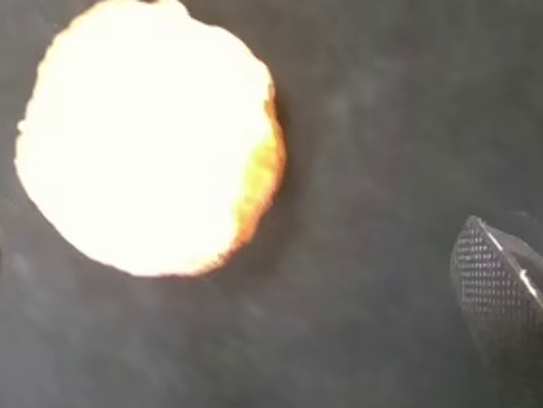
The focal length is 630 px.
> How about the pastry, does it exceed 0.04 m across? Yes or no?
Yes.
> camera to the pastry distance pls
0.159 m.
